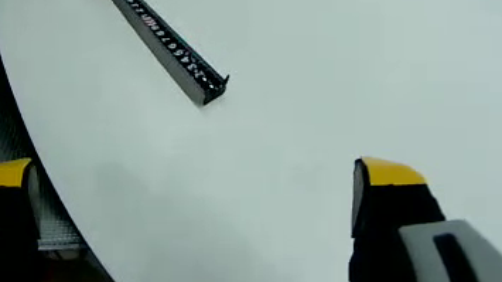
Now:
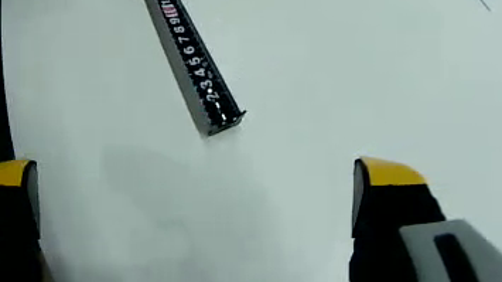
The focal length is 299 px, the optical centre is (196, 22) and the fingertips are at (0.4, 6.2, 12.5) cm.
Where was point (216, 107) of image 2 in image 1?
[204, 80]
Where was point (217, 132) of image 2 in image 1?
[209, 101]
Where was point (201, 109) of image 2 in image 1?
[194, 85]
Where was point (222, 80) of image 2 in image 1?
[203, 60]
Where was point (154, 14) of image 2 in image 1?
[137, 26]
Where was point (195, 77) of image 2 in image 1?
[183, 63]
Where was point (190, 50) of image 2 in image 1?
[173, 45]
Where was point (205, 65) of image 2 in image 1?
[188, 54]
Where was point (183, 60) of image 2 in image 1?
[170, 53]
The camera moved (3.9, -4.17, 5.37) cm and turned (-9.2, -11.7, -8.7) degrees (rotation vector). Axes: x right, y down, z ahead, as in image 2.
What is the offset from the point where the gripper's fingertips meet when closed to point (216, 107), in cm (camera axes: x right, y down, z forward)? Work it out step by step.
Match in image 1: (204, 80)
Lens distortion: small
Corrected for the turn = (204, 80) rotated by (9.2, 11.7, 8.7) degrees = (260, 37)
Shift in y = 37 - 107 = -70 px
Pixels from centre = 37 - 22 = 15 px
Depth = (focal length * move down - pixels from centre * move ahead) / shift = (299 * (-4.17) - 15 * 5.37) / (-70) = (-1246.83 - 80.55) / (-70) = -1327.38 / (-70) = 19.0 cm
Right of the camera = (x - centre x) * depth / focal length = (216 - 196) * 19.0 / 299 = 1.3 cm
Down from the camera = (y - centre y) * depth / focal length = (107 - 22) * 19.0 / 299 = 5.4 cm
From the fingertips = (right, down, depth) - fingertips = (1.3, 5.4, 19.0) - (0.4, 6.2, 12.5) = (0.9, -0.8, 6.5) cm
Between the fingers? no
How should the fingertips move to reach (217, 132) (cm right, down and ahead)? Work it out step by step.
Match in image 1: (209, 101)
Lens distortion: small
Corrected for the turn = (209, 101) rotated by (9.2, 11.7, 8.7) degrees = (262, 58)
Shift in y = 58 - 132 = -74 px
Pixels from centre = 58 - 22 = 36 px
Depth = (focal length * move down - pixels from centre * move ahead) / shift = (299 * (-4.17) - 36 * 5.37) / (-74) = (-1246.83 - 193.32) / (-74) = -1440.15 / (-74) = 19.5 cm
Right of the camera ~ 1.4 cm
Down from the camera ~ 7.5 cm
From the fingertips = (right, down, depth) - fingertips = (1.4, 7.5, 19.5) - (0.4, 6.2, 12.5) = (1.0, 1.3, 7.0) cm
Between the fingers? no
